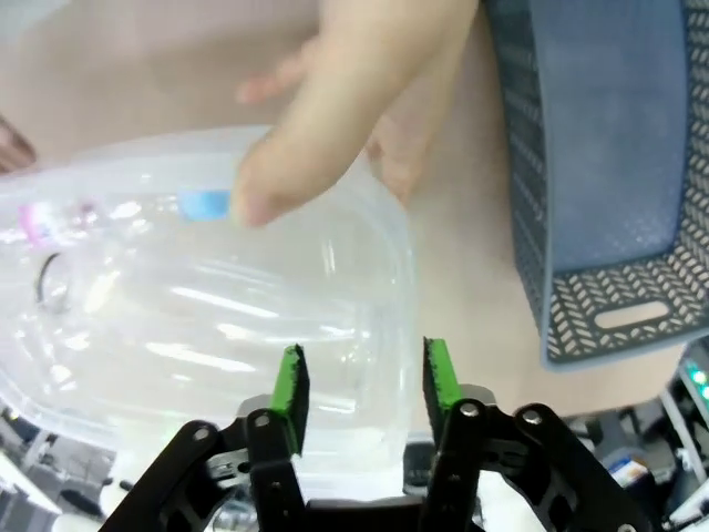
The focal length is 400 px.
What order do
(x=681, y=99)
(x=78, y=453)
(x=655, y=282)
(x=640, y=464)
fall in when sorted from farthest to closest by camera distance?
1. (x=78, y=453)
2. (x=640, y=464)
3. (x=655, y=282)
4. (x=681, y=99)

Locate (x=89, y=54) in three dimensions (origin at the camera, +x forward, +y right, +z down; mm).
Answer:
(280, -252, -207)

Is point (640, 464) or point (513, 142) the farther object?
point (640, 464)

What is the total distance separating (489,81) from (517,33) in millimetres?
94

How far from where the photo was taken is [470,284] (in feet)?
1.305

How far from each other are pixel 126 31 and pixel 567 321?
0.476 m

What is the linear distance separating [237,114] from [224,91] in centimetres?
2.4

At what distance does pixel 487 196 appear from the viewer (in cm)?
34.5

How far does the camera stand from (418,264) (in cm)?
38.9

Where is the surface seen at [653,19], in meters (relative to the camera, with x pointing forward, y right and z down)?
(0.232, 0.266, -0.227)

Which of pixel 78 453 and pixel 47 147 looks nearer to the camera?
pixel 47 147

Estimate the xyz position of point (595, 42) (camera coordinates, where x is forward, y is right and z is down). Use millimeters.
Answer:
(257, 204, -196)

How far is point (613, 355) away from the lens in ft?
0.935

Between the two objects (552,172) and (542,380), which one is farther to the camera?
(542,380)

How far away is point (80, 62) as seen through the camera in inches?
11.16

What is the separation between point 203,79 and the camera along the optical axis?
29.9 cm

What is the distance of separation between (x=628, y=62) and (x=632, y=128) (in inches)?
2.47

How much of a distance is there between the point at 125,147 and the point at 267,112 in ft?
0.497

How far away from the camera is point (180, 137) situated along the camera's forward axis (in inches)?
12.93

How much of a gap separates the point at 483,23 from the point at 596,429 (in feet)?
6.215

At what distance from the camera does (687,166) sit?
11.84 inches

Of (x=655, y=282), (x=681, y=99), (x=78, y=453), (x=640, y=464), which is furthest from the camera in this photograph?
(x=78, y=453)

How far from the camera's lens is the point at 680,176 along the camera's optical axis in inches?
12.16
